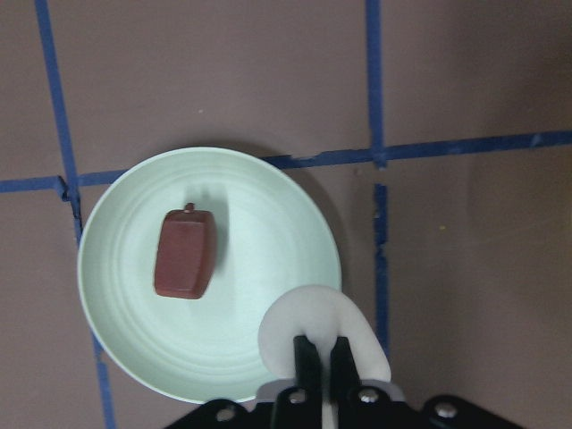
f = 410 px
1. How far into the scene is the spot at pixel (540, 222), counting from the camera? Report lengths in centimeters. Number only.
29.7
2. i need the depth for the spot at pixel (508, 295)
Report lengths in centimeters. Number only.
31.0
3. Which of the spot at pixel (520, 147) and the spot at pixel (100, 408) is at the front, depth-wise?
spot at pixel (520, 147)
4. Can you tell how far the spot at pixel (388, 82) is from the camera? Report lengths in centimeters. Number only.
29.0
5. Would you say the spot at pixel (302, 256) lies more than 20 cm from where the camera is?
Yes
6. I want to know how far the spot at pixel (469, 204) is from the spot at pixel (520, 147). Report lengths in centimeters. Number only.
5.1
7. distance camera the spot at pixel (469, 204)
Report lengths in centimeters. Number only.
30.0
